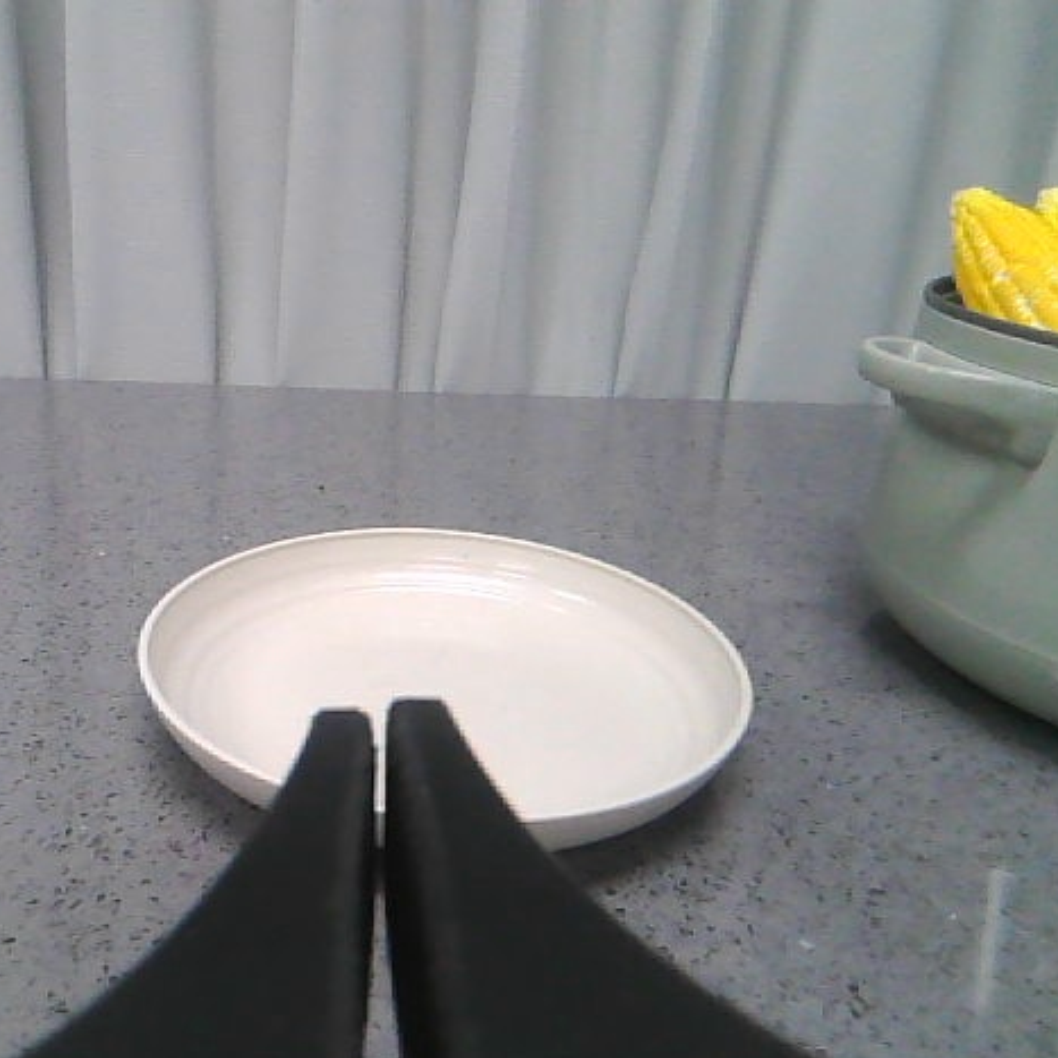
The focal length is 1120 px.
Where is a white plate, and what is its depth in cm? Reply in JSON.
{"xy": [447, 669], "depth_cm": 39.7}
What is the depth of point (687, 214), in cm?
76.0
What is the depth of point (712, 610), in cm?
47.0
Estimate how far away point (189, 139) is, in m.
0.738
